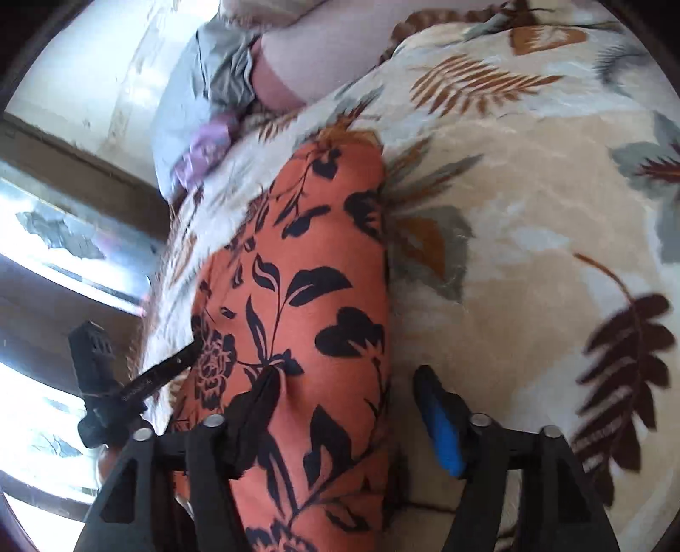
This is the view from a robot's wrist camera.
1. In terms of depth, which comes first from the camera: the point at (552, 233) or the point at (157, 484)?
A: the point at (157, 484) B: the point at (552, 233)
A
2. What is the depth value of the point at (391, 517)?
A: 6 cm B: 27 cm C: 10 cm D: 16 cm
C
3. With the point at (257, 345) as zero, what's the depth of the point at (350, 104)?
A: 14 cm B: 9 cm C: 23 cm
A
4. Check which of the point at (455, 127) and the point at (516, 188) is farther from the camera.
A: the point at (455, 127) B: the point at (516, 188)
A
